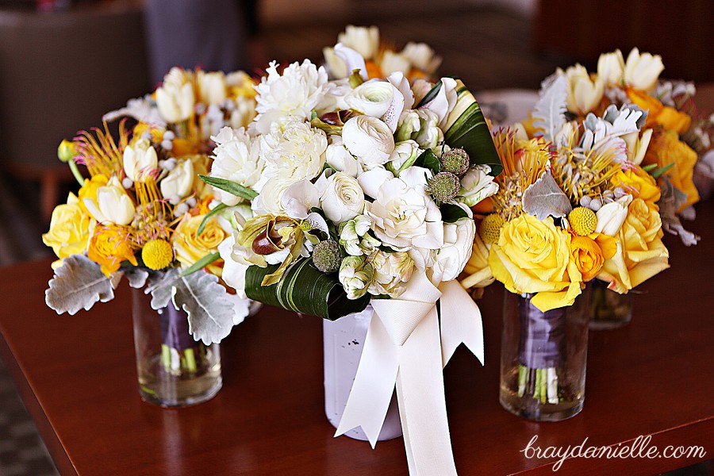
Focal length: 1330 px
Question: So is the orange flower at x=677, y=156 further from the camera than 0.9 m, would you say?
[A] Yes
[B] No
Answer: A

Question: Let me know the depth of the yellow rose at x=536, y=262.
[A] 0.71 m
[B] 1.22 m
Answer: B

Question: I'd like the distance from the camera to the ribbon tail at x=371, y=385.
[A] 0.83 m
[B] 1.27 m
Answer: B

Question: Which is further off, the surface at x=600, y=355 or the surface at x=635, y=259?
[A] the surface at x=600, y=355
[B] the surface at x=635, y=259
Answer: A

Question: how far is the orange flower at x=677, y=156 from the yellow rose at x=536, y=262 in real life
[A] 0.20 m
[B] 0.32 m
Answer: B

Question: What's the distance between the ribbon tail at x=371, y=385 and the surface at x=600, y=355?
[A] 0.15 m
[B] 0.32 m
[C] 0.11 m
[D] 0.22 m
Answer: B

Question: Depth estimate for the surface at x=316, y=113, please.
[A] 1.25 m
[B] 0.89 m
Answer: A

